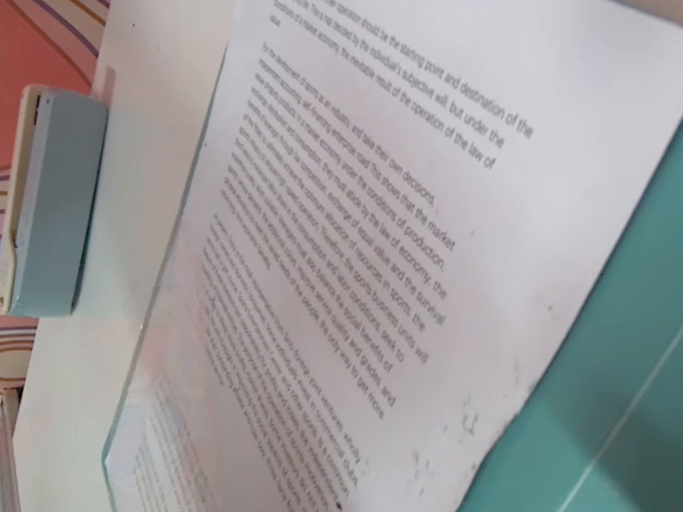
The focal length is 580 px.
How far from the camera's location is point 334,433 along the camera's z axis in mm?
183

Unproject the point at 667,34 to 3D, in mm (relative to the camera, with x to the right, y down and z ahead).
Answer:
(62, -40, 102)

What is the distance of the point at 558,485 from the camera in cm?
11.4

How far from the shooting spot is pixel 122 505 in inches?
13.23

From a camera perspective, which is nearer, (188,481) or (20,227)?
(188,481)

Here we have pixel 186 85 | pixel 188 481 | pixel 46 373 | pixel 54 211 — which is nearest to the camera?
pixel 188 481

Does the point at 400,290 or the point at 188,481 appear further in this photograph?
the point at 188,481

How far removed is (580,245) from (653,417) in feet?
0.116

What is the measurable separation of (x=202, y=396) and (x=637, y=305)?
0.205m

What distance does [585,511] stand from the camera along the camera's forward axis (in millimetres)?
107

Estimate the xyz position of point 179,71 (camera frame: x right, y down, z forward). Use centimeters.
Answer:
(-7.9, -8.9, 33.3)

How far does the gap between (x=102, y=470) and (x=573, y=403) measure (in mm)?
326

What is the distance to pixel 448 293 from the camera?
146 mm

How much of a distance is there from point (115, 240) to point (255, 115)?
0.620ft

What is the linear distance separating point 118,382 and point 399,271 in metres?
0.251

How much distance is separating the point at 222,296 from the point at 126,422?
0.126 metres

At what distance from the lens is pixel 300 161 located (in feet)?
0.712

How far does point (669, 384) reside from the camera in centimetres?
9.6

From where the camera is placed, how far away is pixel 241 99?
0.863ft

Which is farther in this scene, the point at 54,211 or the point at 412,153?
the point at 54,211

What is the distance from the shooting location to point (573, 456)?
4.36 inches

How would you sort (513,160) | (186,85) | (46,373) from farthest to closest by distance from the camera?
(46,373) > (186,85) > (513,160)

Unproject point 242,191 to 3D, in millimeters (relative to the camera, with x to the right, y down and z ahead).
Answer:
(-38, -24, 255)
